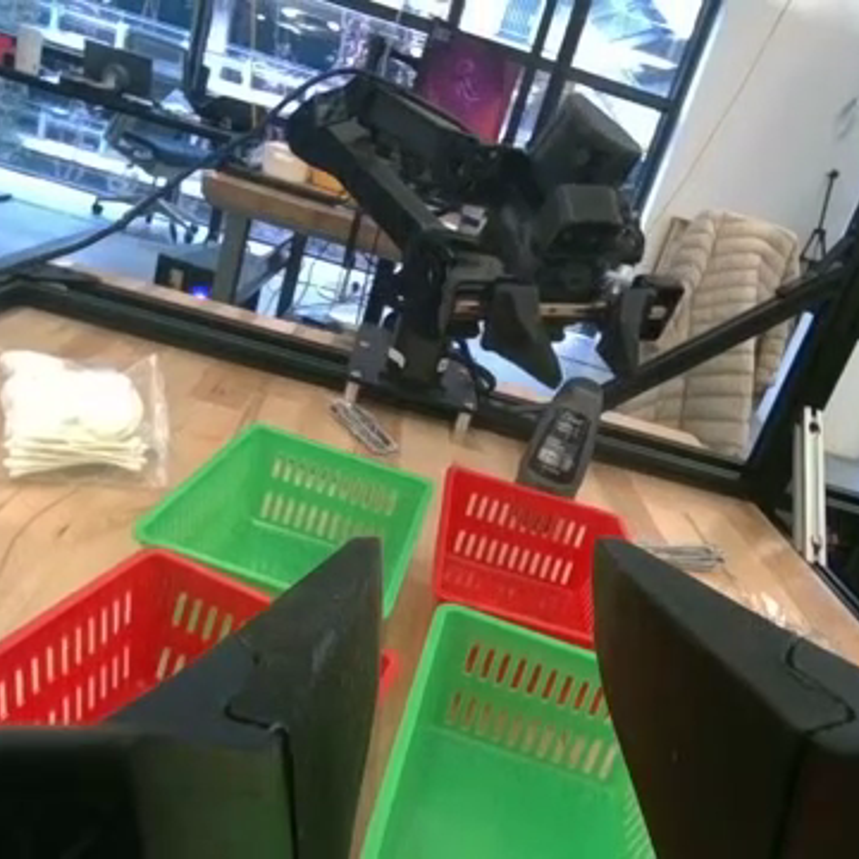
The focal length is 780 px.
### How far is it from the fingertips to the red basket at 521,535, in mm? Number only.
401

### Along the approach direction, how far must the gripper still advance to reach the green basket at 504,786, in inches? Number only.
6.3

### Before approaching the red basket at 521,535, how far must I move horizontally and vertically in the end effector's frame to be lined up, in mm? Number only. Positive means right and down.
(+50, +177)

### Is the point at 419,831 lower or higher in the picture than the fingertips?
lower

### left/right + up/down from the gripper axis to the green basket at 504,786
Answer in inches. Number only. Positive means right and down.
(+0.9, +7.7)

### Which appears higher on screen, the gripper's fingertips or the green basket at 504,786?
the gripper's fingertips

